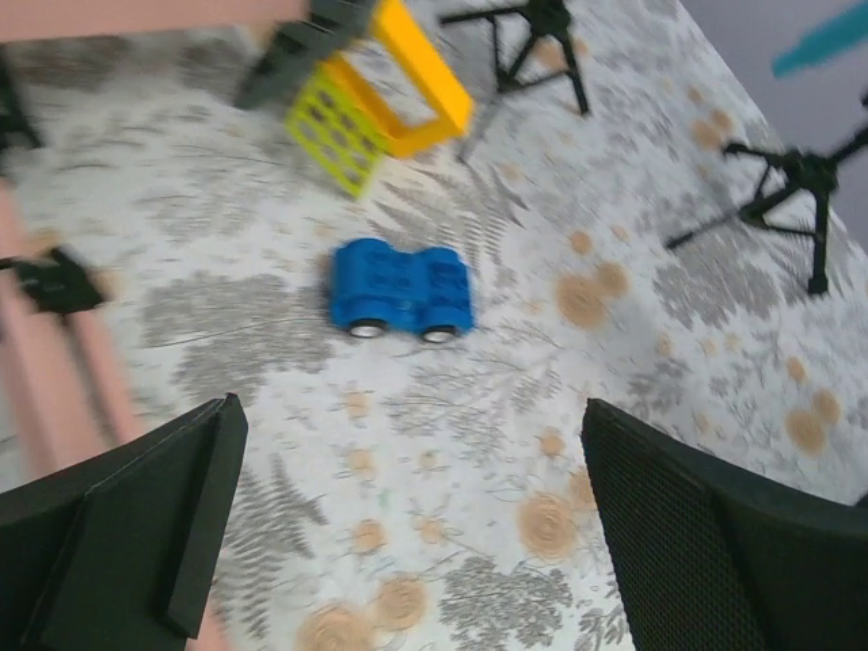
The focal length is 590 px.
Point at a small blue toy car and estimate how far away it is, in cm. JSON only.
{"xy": [396, 290], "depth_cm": 35.5}
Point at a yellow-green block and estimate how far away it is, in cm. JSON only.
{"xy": [332, 129], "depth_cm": 39.4}
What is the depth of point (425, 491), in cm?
35.0
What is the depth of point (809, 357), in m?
0.508
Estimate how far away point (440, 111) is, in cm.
39.3
